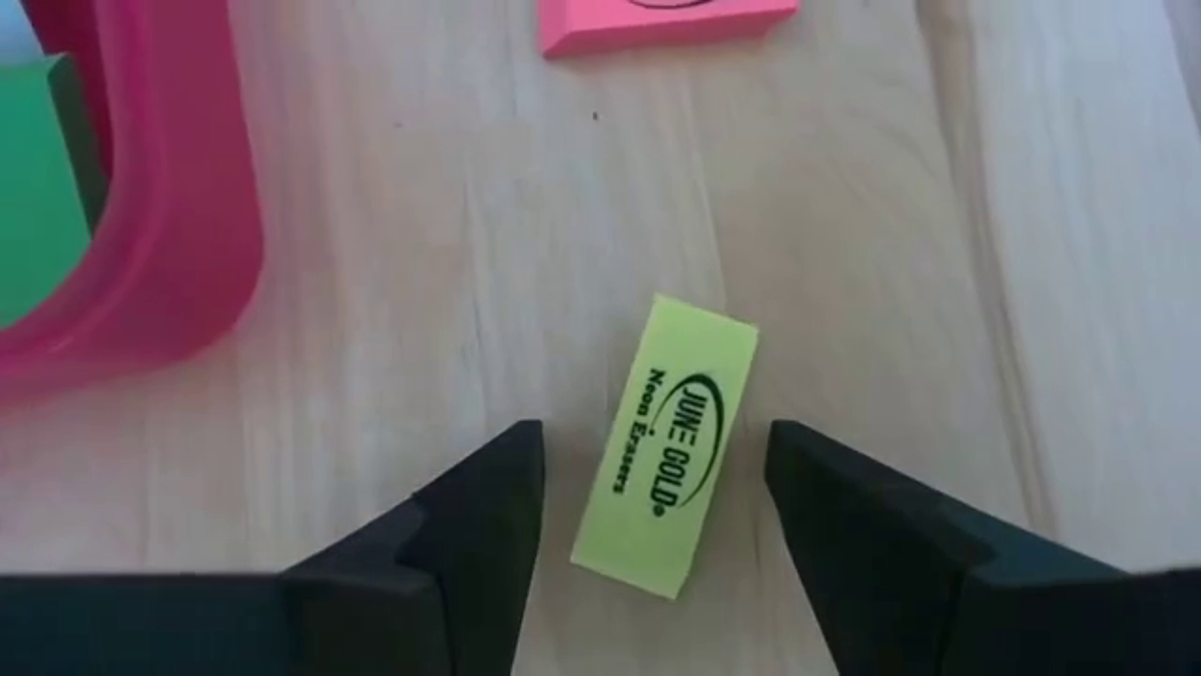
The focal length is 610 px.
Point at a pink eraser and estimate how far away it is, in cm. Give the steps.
Location: (590, 29)
Edges: (541, 29), (766, 29)
Size in the image = 766 - 541 = 225 px
True size ~ 4.0 cm
Depth = focal length * true size / size in the image = 610 * 4.0 / 225 = 10.8 cm
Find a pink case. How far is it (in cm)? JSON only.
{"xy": [152, 297], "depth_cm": 8.6}
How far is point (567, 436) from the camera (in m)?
0.100
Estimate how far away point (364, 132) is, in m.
0.108
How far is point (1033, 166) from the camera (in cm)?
10.0
